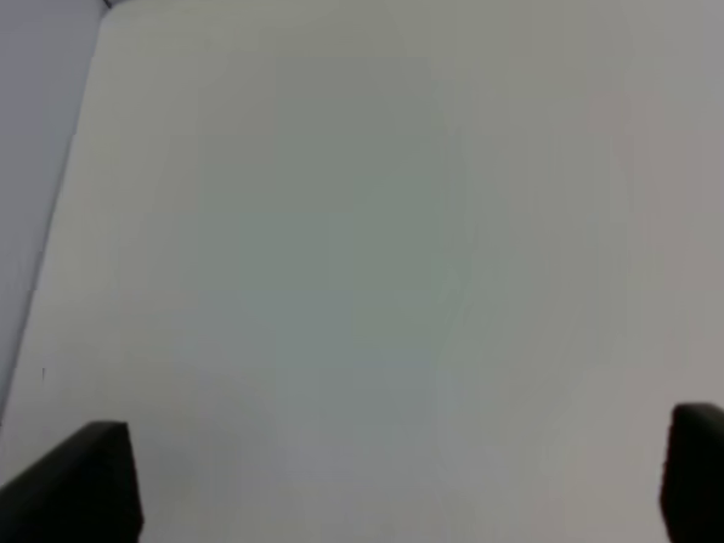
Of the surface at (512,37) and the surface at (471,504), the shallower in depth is the surface at (471,504).
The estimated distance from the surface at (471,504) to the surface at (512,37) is 31.7 cm.
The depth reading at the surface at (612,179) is 44.1 cm.
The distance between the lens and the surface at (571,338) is 39.7 cm.
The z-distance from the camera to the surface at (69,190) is 52.2 cm.
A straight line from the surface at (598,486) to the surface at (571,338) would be 7.8 cm long.
